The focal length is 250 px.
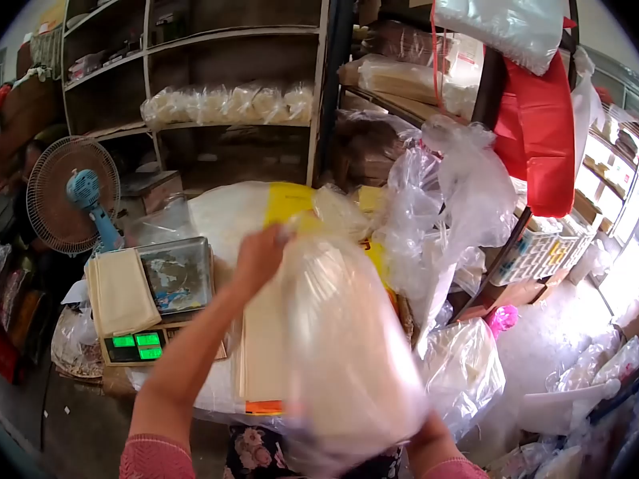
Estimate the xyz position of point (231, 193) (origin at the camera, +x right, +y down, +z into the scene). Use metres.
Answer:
(-0.350, -0.184, 0.931)

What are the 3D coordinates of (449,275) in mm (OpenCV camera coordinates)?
(319, 88, 541)

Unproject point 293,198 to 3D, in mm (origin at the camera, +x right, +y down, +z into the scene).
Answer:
(-100, -163, 961)

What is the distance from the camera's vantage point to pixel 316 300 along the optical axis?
0.968 ft

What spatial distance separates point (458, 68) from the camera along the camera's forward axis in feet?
3.123

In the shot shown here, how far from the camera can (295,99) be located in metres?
0.772

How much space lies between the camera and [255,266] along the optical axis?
12.31 inches

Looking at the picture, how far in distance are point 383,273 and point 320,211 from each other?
35.5cm

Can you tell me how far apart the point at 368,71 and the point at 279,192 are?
0.584 meters

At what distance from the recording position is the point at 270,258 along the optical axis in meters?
0.330

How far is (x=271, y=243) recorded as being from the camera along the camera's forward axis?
33.0 cm

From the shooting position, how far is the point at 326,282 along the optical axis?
303 mm

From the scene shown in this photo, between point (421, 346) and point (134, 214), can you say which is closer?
point (421, 346)

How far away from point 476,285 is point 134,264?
1.037m

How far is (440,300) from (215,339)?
1.780ft

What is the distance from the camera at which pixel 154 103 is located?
702 millimetres

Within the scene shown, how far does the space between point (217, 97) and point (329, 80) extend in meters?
0.798

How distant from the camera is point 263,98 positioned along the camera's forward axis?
0.771 metres

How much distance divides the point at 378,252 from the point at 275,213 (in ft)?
1.301
